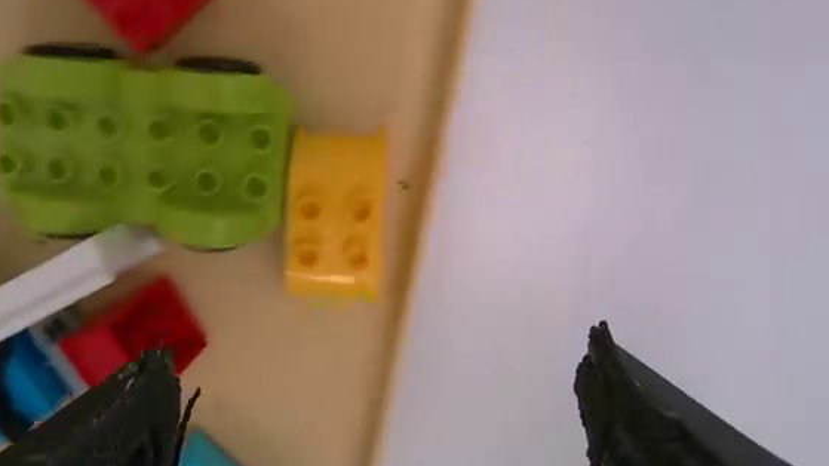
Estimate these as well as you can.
The along-axis distance from the fingertips to the small orange-yellow plastic block works out to 10cm.
In this image, the small orange-yellow plastic block sits on the gripper's left.
